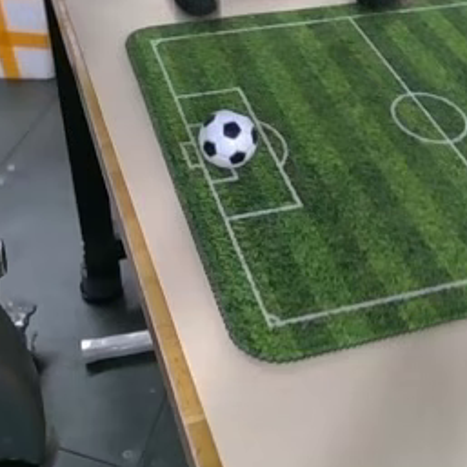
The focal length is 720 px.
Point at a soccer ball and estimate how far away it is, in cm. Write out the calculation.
Location: (226, 140)
Opposite edges: (200, 131), (255, 149)
Span in pixels = sqrt((255 - 200)^2 + (149 - 131)^2) = 58 px
Physical span: about 2.2 cm
Depth = focal length * physical span / span in pixels = 720 * 2.2 / 58 = 27.3 cm
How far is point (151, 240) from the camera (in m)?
0.25
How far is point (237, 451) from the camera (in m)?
0.20
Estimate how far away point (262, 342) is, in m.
0.22
